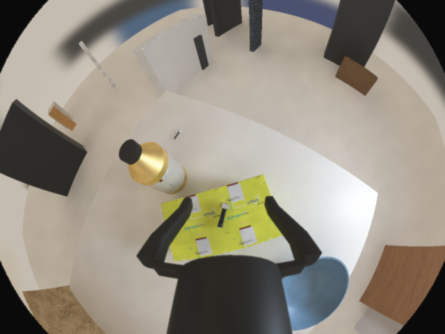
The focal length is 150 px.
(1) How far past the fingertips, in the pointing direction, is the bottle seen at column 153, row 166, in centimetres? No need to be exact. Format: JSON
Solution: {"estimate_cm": 4}
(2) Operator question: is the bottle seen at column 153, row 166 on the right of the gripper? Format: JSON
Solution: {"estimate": false}
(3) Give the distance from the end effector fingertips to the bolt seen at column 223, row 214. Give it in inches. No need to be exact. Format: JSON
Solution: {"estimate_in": 2}
